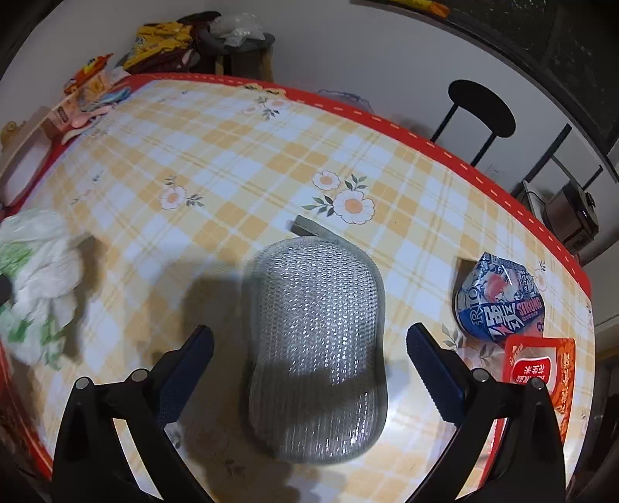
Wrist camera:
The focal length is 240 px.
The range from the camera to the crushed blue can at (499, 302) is 15.5 cm.
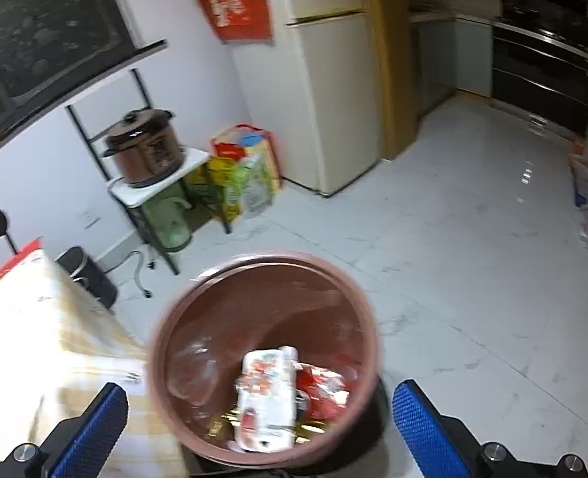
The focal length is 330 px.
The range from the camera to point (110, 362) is 31.5 cm.
